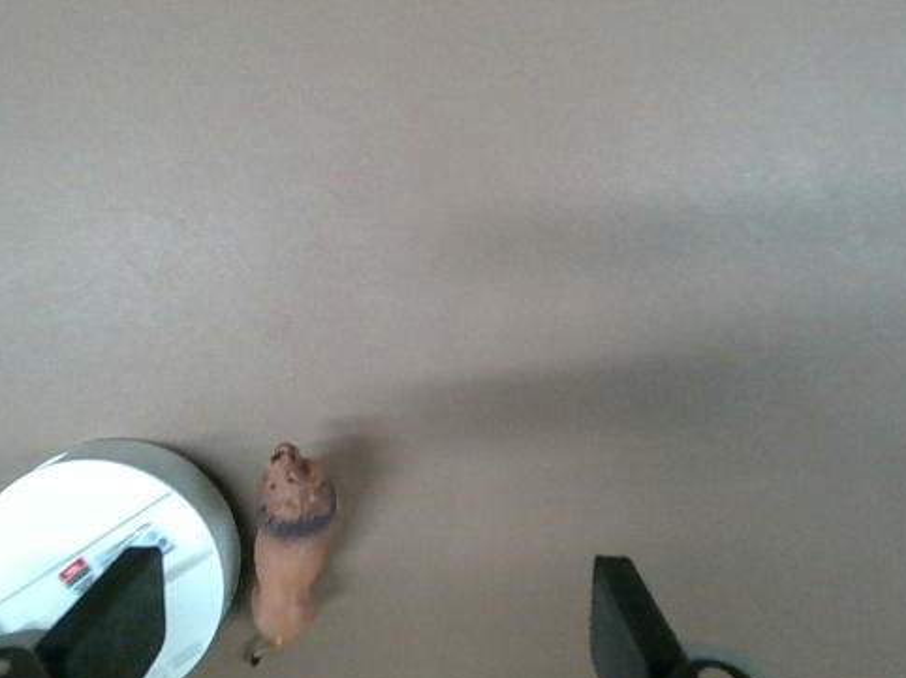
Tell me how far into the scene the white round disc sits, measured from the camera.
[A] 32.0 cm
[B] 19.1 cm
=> [A]
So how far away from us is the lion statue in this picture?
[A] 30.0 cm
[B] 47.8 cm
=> [A]
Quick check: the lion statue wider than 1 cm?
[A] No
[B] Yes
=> [B]
